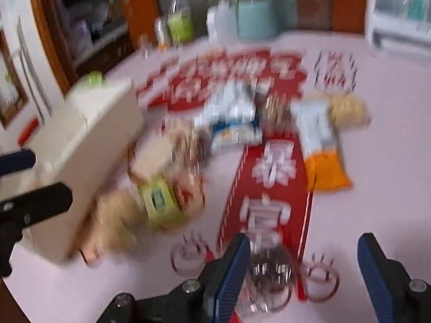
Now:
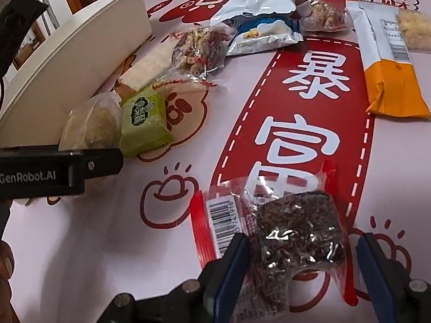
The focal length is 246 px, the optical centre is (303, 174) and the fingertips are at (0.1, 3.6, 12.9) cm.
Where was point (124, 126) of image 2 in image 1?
[149, 211]
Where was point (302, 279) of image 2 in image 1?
[275, 292]
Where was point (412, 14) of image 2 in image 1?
[341, 100]
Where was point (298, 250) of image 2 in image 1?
[270, 275]
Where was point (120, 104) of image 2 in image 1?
[139, 191]
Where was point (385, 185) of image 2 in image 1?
[320, 234]
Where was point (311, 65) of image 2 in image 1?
[270, 154]
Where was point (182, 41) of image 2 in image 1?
[177, 143]
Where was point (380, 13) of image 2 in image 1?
[315, 109]
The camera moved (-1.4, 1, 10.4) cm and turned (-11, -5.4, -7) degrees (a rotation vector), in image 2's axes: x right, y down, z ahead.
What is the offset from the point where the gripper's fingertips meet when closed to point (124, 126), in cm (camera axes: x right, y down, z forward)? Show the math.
Match in image 1: (149, 211)
Lens distortion: too large to triangulate
Estimated depth: about 15.2 cm
Right of the camera: about -14.0 cm
Down from the camera: about -3.7 cm
From the fingertips = (right, down, depth) - fingertips = (-14.0, -3.7, 15.2) - (0.1, 3.6, 12.9) = (-14.1, -7.3, 2.3) cm
Between the fingers? no
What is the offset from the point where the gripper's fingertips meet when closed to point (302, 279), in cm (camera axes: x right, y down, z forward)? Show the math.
Match in image 1: (275, 292)
Lens distortion: too large to triangulate
Estimated depth: about 11.7 cm
Right of the camera: about -0.1 cm
Down from the camera: about 5.3 cm
From the fingertips = (right, down, depth) - fingertips = (-0.1, 5.3, 11.7) - (0.1, 3.6, 12.9) = (-0.2, 1.7, -1.2) cm
Between the fingers? maybe
